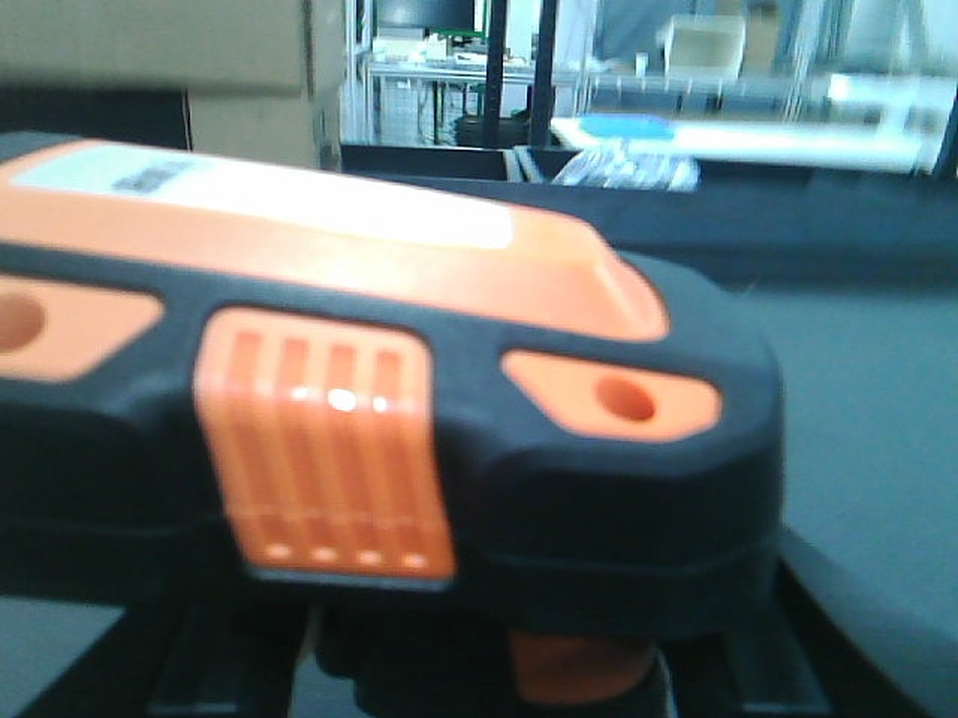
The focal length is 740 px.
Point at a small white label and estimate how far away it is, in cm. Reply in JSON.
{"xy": [331, 202], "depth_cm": 8.6}
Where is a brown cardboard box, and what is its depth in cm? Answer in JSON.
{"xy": [255, 63], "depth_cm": 68.7}
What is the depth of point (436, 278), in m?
0.07
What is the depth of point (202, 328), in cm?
6.2
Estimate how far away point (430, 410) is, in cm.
6.1
